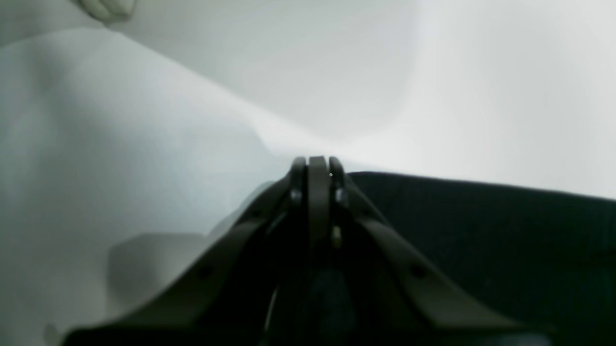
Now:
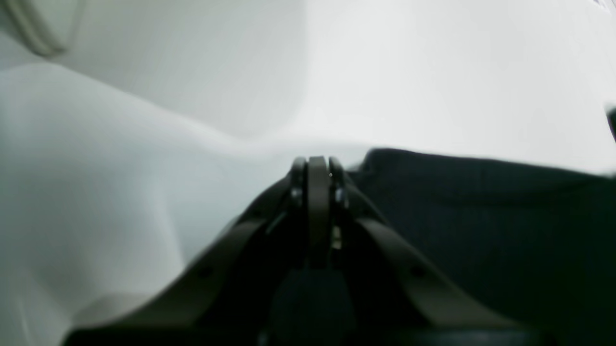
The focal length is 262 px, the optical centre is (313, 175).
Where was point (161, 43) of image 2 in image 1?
[233, 10]
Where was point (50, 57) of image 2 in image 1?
[109, 23]
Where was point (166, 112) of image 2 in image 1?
[234, 99]
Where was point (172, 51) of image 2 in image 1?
[244, 21]
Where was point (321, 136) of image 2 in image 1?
[421, 144]
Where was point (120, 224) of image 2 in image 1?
[177, 231]
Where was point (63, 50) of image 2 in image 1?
[126, 15]
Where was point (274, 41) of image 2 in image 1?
[369, 13]
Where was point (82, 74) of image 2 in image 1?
[143, 45]
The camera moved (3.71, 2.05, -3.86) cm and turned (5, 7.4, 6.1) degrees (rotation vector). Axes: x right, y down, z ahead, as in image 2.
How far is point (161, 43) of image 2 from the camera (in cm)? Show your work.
In image 1: (233, 10)
Lens distortion: small
Corrected for the turn = (233, 10) rotated by (-5, -7.4, -6.1) degrees = (183, 44)
Shift in x = 183 - 161 = 22 px
Pixels from centre = 183 - 313 = -130 px
Depth = (focal length * move right - pixels from centre * move ahead) / shift = (262 * 3.71 - (-130) * (-3.86)) / 22 = (972.02 - 501.8) / 22 = 470.22 / 22 = 21.4 cm
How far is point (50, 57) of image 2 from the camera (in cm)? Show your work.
In image 1: (109, 23)
Lens distortion: too large to triangulate
Depth by eye ≈ 19.6 cm
